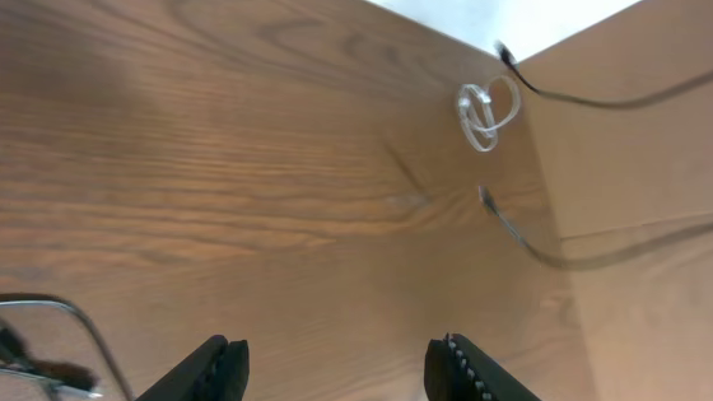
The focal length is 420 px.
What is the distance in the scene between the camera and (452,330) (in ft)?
1.886

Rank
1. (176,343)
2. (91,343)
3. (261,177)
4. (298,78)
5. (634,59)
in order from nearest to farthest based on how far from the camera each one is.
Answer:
(91,343) < (176,343) < (261,177) < (298,78) < (634,59)

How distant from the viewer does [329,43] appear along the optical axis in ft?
1.776

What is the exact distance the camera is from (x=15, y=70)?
11.56 inches

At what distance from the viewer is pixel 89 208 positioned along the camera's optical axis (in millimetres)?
305

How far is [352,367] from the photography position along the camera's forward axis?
1.442 ft

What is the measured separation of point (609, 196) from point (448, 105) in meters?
0.401

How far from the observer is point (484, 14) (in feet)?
2.422

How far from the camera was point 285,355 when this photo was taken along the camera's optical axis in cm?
38.9

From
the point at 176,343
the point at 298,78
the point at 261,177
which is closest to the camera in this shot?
the point at 176,343

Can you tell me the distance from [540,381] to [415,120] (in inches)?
19.41

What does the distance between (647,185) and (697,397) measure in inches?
15.50

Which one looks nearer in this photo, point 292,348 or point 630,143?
point 292,348

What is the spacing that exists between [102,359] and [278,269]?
16.7cm

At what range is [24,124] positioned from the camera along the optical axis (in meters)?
0.289

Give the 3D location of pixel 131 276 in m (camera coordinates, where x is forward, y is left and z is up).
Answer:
(0.313, 0.176, -0.060)

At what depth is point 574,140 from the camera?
885 millimetres

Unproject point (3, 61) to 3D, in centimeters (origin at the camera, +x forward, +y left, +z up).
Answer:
(28.9, 25.7, 10.1)

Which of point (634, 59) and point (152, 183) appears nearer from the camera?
point (152, 183)

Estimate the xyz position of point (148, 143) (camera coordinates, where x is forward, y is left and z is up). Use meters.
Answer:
(0.348, 0.179, 0.049)

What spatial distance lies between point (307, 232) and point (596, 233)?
2.256 ft

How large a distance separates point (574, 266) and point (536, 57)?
1.517 feet

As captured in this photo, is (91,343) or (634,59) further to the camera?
(634,59)
